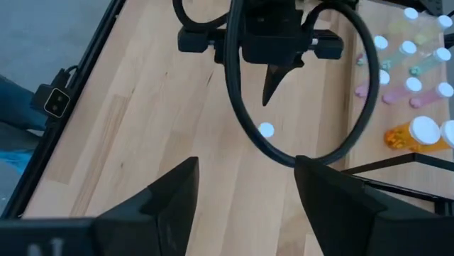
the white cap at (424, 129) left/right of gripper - Right
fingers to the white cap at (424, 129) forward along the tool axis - 23.8 cm
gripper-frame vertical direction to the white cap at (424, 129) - Down
